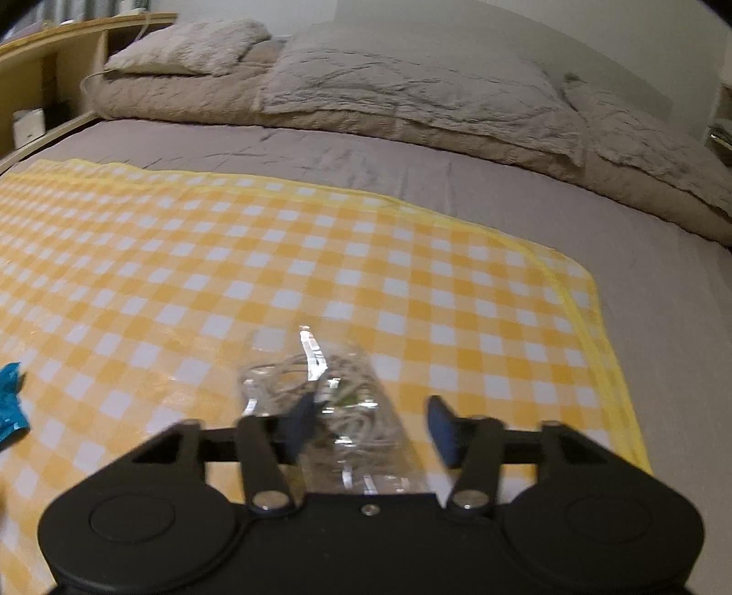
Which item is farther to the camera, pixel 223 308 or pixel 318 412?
pixel 223 308

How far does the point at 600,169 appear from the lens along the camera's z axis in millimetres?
575

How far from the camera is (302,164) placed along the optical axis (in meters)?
0.427

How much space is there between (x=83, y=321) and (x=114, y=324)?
0.035m

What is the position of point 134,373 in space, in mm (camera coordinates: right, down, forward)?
(-151, 35, 172)

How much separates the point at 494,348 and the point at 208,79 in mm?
784

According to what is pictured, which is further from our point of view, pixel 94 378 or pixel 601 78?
pixel 601 78

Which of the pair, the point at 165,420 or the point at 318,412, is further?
the point at 165,420

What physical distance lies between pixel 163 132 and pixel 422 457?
0.726 meters

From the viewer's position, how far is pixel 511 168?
0.588m

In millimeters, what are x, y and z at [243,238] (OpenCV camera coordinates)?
(-120, -72, 285)

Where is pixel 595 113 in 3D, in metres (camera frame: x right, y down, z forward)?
(0.549, -0.512, 0.605)

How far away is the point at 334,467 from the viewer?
121mm

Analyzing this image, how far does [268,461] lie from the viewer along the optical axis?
0.227ft

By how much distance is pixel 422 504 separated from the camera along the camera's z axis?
0.055m

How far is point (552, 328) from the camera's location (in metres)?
0.262

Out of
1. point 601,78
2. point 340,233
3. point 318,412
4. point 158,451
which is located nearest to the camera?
point 158,451

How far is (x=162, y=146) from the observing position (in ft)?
1.504

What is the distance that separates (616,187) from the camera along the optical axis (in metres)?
0.586

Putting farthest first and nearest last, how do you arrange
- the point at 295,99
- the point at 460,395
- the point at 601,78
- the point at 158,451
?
the point at 601,78
the point at 295,99
the point at 460,395
the point at 158,451

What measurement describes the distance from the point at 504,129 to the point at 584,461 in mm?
673

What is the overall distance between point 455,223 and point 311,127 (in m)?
0.405
